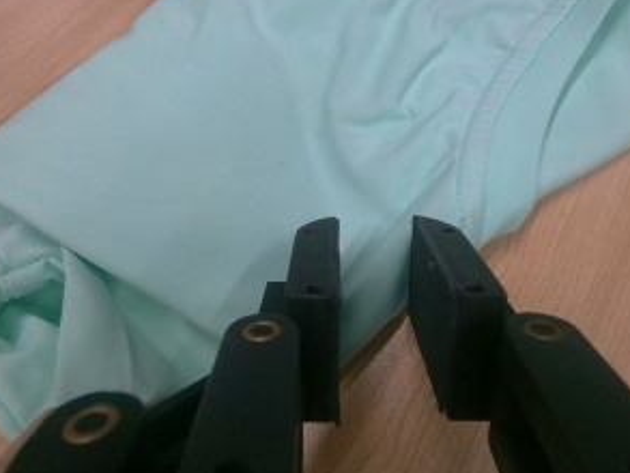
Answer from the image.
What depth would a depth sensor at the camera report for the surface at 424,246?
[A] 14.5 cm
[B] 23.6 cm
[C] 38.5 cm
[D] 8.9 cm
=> D
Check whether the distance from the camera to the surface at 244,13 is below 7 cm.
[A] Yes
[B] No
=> B
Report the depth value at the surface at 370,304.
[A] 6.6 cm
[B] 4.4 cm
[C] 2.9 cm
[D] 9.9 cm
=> D
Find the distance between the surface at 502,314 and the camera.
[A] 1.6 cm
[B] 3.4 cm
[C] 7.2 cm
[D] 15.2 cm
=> C
